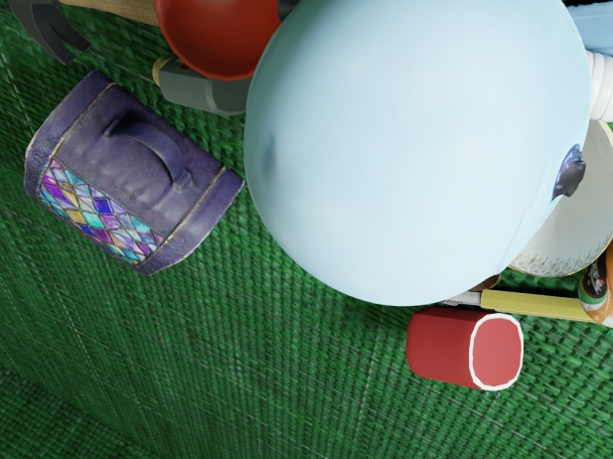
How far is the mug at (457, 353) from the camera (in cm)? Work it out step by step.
Opposite edges: (405, 339), (523, 355)
True span ≈ 12.9 cm
Span in pixels = √((523 − 405)² + (355 − 339)²) = 119 px
Focal length ≈ 910 px
Distance from the camera = focal length × true span / span in pixels = 910 × 12.9 / 119 = 98.6 cm
